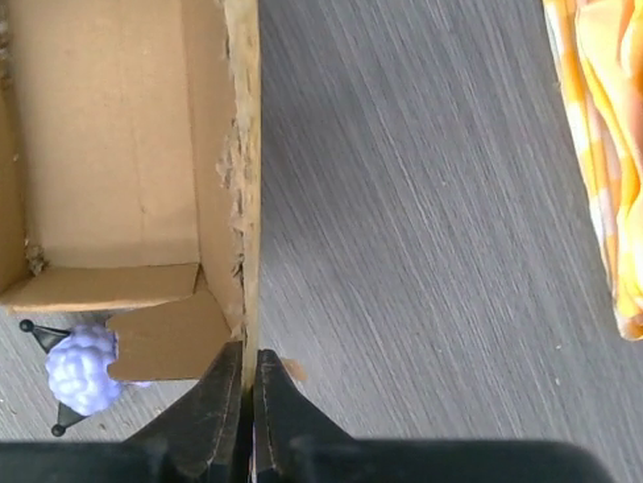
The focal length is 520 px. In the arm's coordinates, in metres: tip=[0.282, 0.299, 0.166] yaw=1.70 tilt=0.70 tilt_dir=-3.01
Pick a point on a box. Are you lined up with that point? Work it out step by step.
Box: pixel (111, 91)
Spot straight below the gripper: (253, 281)
Gap right in the image ~ -0.072 m
Gap up in the image ~ 0.099 m
Image right, in the arm's axes = (cos(yaw), sin(yaw)) = (cos(1.70), sin(1.70)) = (-0.129, 0.992)
Image up, in the arm's axes = (-sin(yaw), cos(yaw)) = (-0.992, -0.129)
Move = gap right * image right + gap up * image up = -0.072 * (-0.129, 0.992) + 0.099 * (-0.992, -0.129) = (-0.089, -0.084) m
New position = tip + move = (0.282, 0.299) + (-0.089, -0.084) = (0.193, 0.215) m
Distance to move = sqrt((-0.089)**2 + (-0.084)**2) = 0.122 m
Lined up (within 0.02 m)? 0.122 >= 0.02, so no
